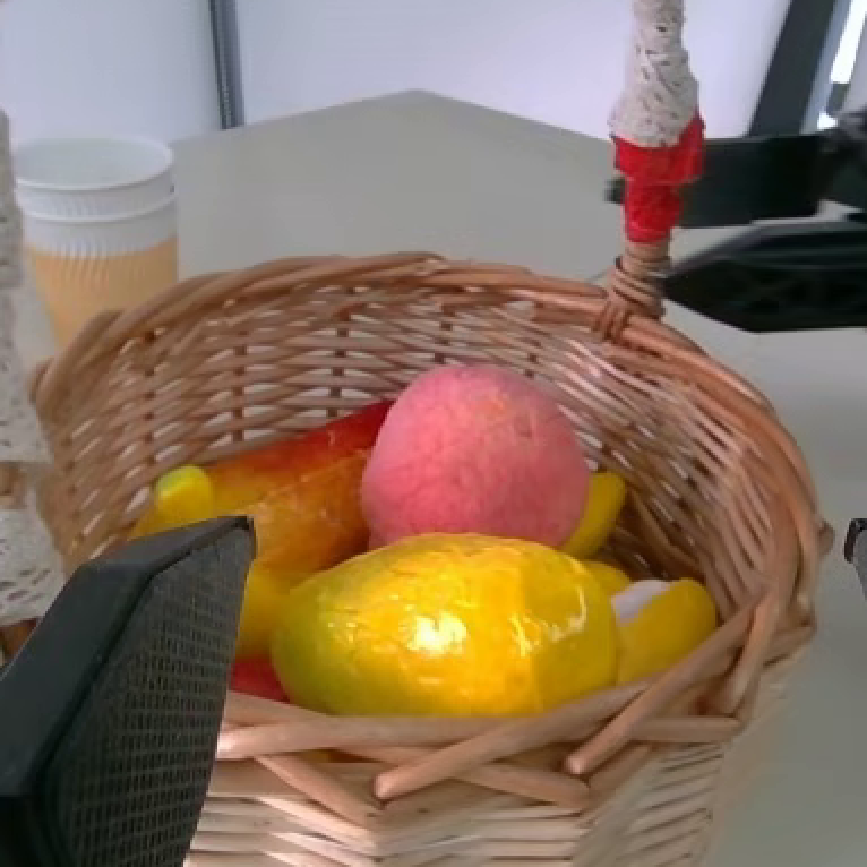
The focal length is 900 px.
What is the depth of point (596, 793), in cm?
15.1
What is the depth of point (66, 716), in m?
0.062
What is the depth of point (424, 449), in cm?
22.5
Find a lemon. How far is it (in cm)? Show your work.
Pixel: (433, 623)
Edge pixels: (279, 624), (614, 624)
Apparent size = 614 − 279 = 335 px
Physical size ≈ 6.8 cm
Depth = focal length × physical size / apparent size = 900 × 6.8 / 335 = 18.3 cm
